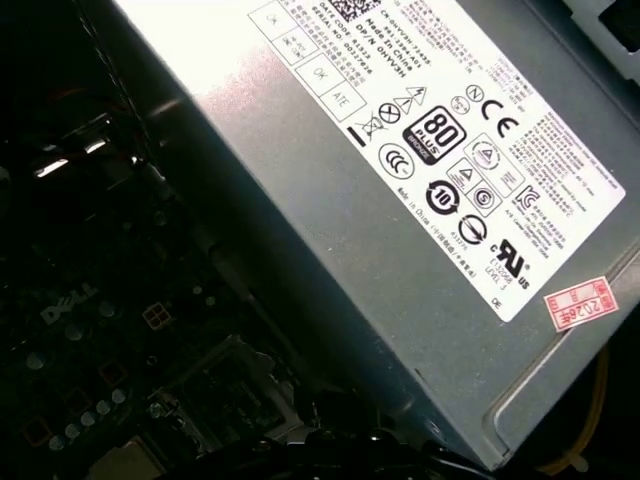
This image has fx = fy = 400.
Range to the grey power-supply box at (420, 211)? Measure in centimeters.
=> 7.4 cm
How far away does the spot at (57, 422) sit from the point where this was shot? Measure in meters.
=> 0.171 m
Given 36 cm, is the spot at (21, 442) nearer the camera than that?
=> Yes
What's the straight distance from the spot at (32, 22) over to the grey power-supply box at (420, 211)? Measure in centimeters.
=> 11.5 cm
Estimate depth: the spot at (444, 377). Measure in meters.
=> 0.068 m
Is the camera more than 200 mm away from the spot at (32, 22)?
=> No
